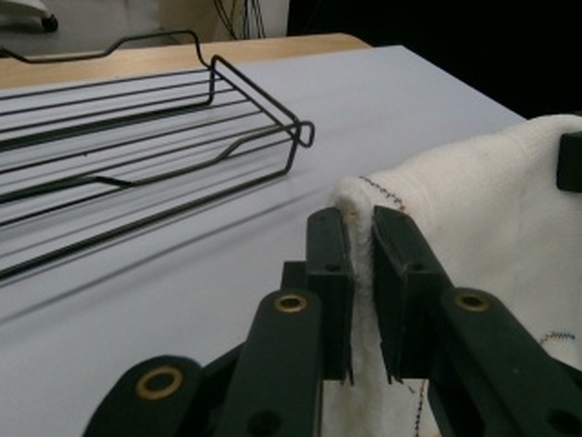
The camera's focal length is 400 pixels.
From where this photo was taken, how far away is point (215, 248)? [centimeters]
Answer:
Roughly 23.5 centimeters from the viewpoint.
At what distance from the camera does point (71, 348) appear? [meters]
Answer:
It's 0.179 meters away.
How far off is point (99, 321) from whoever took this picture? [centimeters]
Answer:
About 19.0 centimeters from the camera.
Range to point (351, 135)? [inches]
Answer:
Point (351, 135) sits about 14.2 inches away.
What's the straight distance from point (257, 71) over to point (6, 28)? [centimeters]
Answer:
175.0 centimeters or so.
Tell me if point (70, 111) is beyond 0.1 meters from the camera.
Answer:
Yes.
